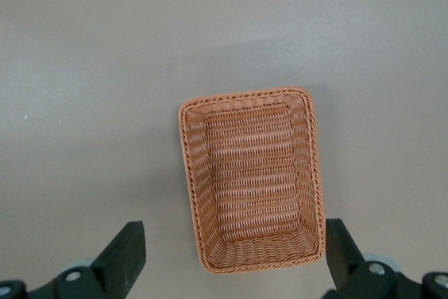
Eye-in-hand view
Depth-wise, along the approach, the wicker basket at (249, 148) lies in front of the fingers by 442 millimeters.
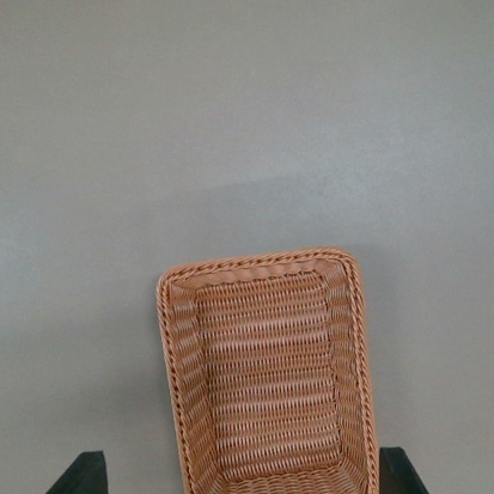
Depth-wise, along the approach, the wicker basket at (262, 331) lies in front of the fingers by 440 millimeters.
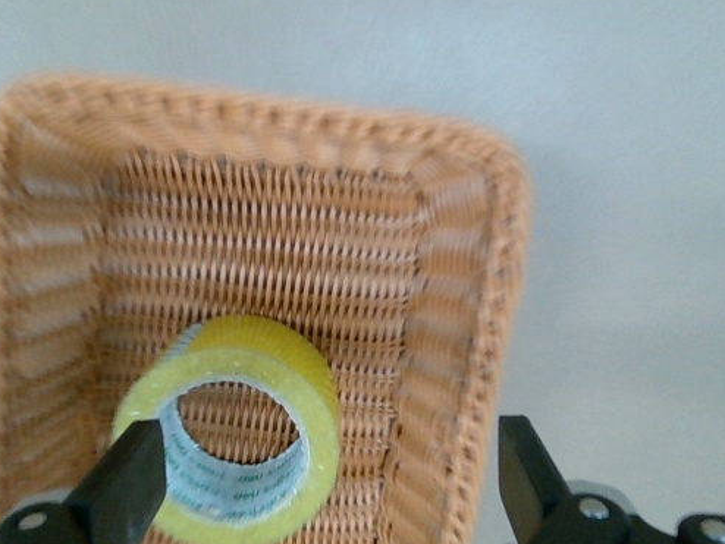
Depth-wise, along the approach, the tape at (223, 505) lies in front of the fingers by 115 millimeters.
